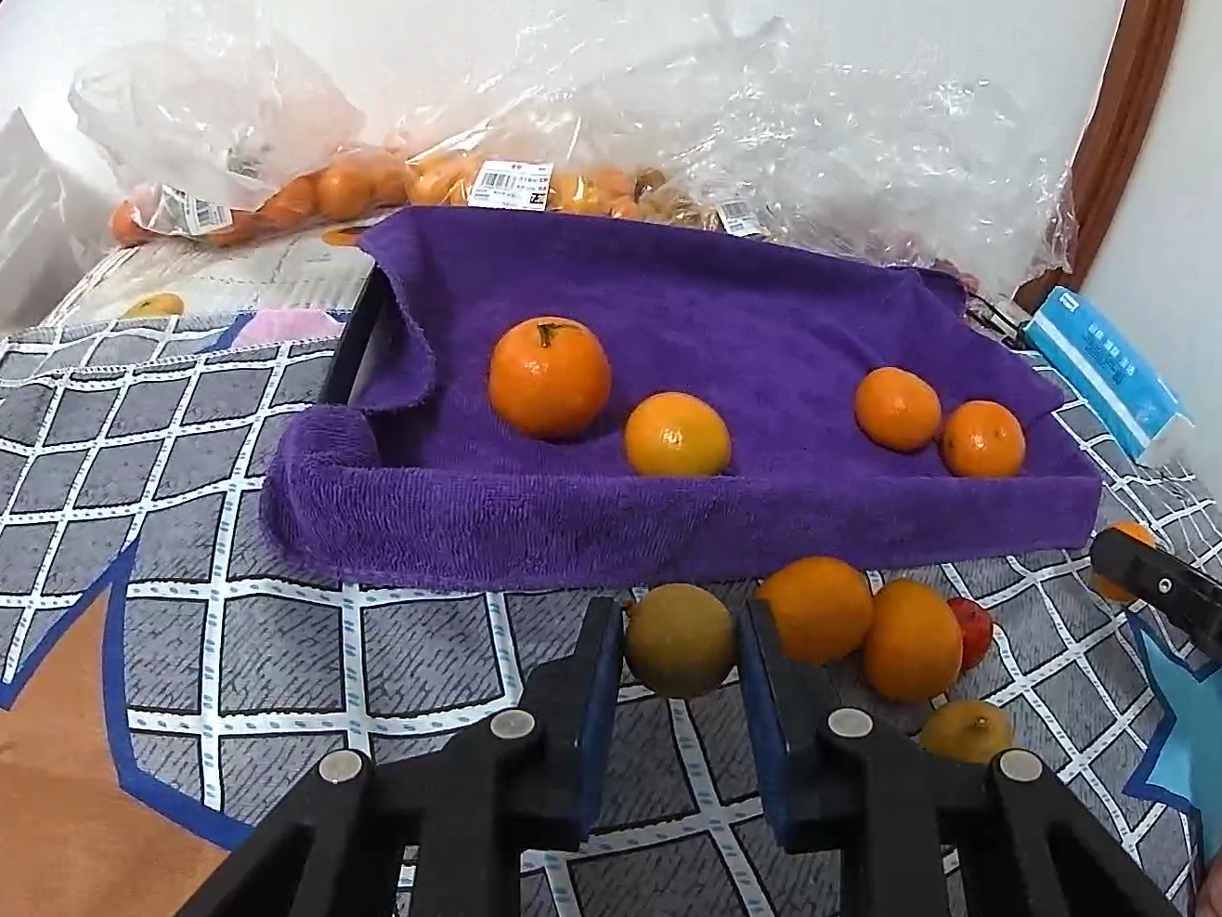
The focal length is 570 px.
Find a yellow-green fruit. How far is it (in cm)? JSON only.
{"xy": [679, 641], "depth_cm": 10.8}
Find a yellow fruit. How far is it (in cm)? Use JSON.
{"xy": [966, 732], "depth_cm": 12.9}
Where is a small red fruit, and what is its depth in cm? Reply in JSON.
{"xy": [968, 632], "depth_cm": 16.0}
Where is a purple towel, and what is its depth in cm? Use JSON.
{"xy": [687, 513], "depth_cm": 15.2}
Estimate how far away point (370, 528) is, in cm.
12.8
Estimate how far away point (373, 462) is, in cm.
14.3
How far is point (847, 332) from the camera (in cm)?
32.3
